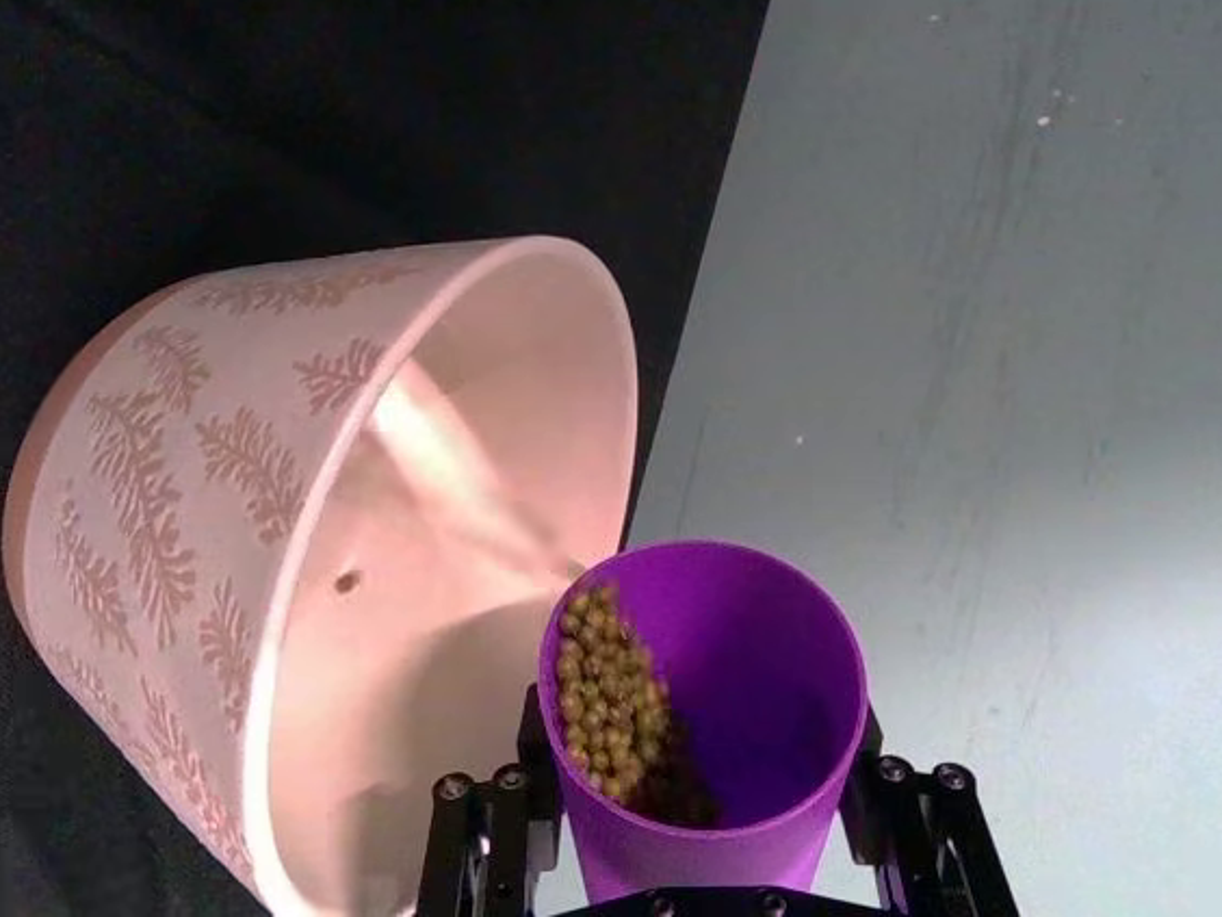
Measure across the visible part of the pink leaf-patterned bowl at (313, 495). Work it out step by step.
Real span ≈ 10.0 cm
Opposite edges: (169, 805), (440, 245)
Span in the image = √((440 - 169)² + (805 - 245)²) = 622 px
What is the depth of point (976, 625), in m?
0.704
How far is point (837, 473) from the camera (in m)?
0.753
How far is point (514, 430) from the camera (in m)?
0.230
